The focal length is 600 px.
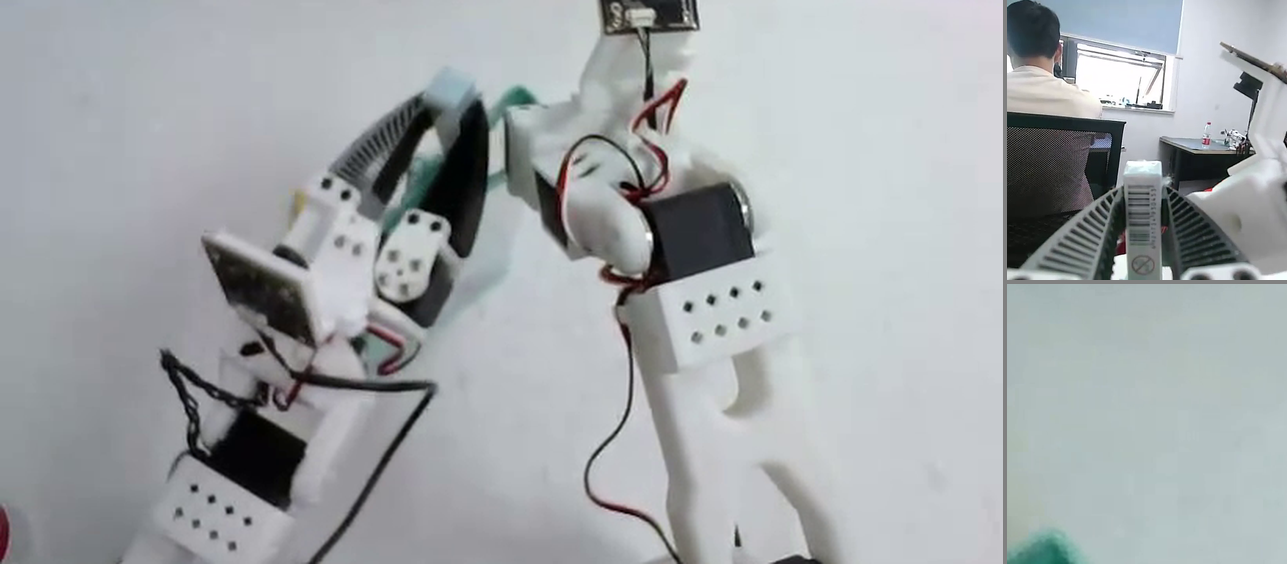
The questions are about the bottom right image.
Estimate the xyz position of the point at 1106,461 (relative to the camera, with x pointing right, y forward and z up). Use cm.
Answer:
(-2.2, 33.2, -2.1)

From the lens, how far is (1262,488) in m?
0.318

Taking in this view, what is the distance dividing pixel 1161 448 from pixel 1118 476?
0.092 ft

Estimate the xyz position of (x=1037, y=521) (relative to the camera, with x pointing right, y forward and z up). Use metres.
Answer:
(-0.060, 0.322, -0.053)

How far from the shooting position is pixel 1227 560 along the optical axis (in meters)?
0.303

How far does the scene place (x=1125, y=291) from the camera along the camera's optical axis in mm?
381

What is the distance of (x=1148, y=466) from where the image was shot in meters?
0.329

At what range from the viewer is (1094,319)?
0.373m

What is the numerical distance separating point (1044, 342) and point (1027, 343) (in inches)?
0.42

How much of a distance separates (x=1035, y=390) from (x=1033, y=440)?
0.032 m

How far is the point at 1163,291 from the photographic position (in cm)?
37.7

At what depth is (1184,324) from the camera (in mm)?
364

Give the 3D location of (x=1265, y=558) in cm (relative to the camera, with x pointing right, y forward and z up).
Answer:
(5.9, 30.2, -6.7)

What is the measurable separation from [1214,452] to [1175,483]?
2.7cm

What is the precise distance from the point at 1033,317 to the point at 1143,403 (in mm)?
92

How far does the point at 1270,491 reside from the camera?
31.7 centimetres

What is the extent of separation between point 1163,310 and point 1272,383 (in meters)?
0.080

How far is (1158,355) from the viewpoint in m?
0.357
